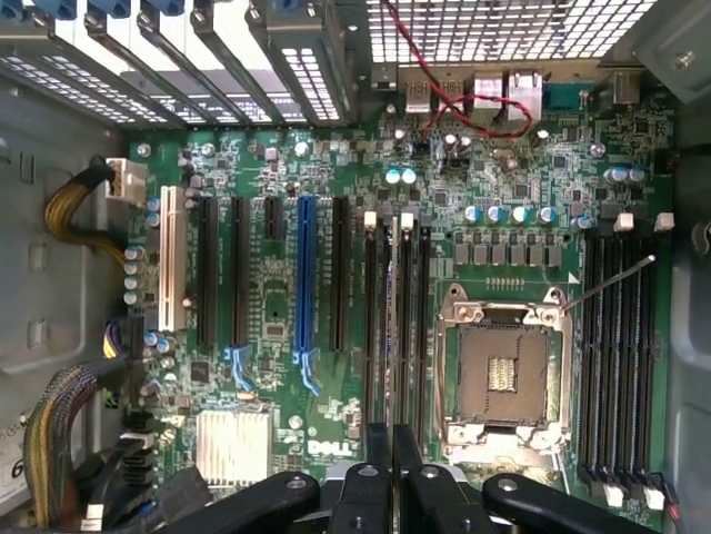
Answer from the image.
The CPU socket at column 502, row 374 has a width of 78 millimeters.
